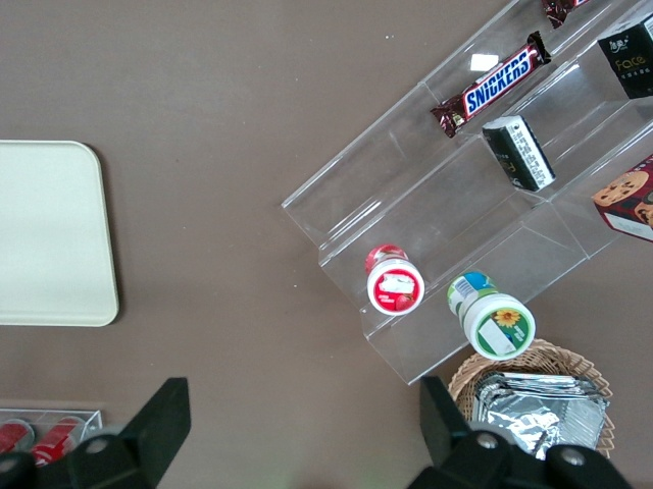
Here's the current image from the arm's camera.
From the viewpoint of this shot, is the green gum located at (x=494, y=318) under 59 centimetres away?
Yes
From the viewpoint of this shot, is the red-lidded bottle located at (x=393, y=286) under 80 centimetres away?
Yes
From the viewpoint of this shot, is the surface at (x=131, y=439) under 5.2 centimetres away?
No
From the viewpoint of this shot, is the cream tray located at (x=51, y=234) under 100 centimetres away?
Yes
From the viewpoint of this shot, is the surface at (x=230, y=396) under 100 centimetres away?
Yes
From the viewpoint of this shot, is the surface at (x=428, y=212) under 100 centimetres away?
Yes
